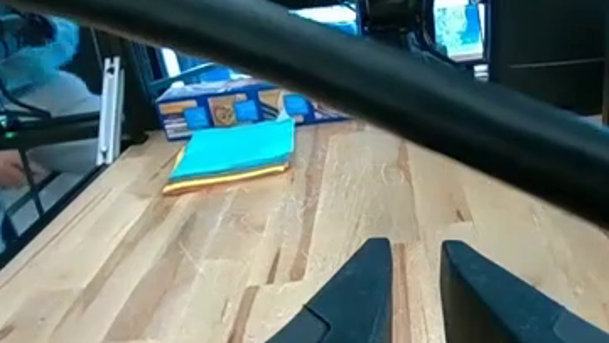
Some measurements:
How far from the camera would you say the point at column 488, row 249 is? 38.6 centimeters.
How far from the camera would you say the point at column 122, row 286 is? 44.3 centimeters.
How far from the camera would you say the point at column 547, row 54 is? 56.3 centimeters.
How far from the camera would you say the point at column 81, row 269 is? 47.8 centimeters.
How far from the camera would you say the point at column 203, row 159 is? 61.3 centimeters.
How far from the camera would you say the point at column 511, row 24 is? 56.2 centimeters.
